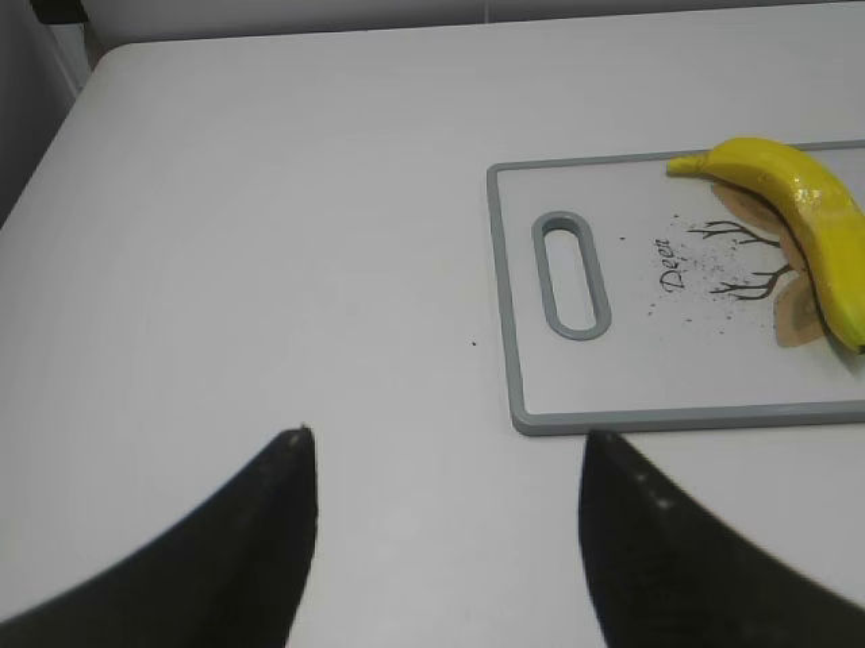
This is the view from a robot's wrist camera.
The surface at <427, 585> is 0 cm above the work surface.
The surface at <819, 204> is 4 cm above the work surface.
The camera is 34 cm above the work surface.
